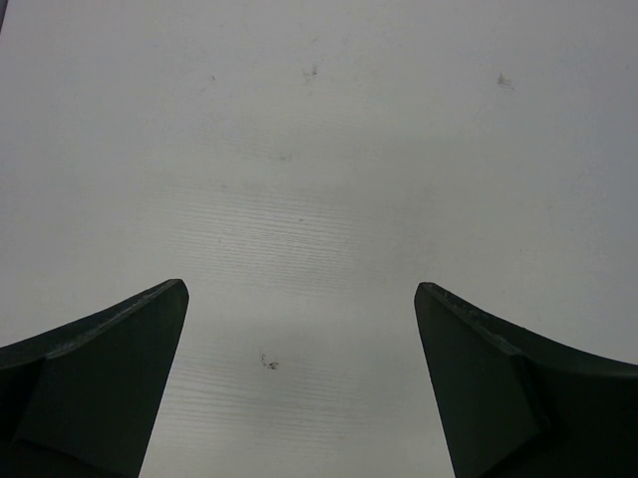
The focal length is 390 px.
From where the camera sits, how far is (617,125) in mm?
394

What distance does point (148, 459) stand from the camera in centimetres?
32.0

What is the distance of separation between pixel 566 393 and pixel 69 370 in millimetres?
93

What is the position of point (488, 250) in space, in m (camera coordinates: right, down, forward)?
(0.164, 0.005, 0.366)

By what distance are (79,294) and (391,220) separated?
0.923 ft

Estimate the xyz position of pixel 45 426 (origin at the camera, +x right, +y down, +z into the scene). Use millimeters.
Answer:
(-51, 34, 73)

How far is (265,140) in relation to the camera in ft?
1.179

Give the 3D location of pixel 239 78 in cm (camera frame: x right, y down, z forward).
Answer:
(-7.1, -15.7, 36.4)

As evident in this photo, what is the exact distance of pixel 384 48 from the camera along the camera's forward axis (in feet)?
1.251

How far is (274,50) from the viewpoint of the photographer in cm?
37.1

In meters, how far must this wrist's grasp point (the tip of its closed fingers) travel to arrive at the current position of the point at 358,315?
0.208

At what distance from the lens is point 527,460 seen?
0.246 ft

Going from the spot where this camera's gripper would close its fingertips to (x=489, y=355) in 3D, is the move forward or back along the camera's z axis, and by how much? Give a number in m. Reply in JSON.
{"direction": "back", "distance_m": 0.061}

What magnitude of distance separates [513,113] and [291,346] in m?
0.314

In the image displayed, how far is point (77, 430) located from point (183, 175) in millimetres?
293

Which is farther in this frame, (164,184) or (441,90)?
(441,90)

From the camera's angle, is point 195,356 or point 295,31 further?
point 295,31

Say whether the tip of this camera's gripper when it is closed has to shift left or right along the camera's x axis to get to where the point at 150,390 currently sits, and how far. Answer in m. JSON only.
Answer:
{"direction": "left", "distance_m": 0.045}

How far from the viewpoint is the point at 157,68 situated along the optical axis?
35.9cm

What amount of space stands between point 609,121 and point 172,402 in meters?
0.500

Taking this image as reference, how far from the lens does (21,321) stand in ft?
1.063

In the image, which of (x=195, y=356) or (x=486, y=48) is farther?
(x=486, y=48)

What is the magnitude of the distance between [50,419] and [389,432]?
12.46 inches

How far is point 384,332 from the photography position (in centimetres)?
34.8

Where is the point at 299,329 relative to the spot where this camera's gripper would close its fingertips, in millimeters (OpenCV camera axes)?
(-8, 57, 193)
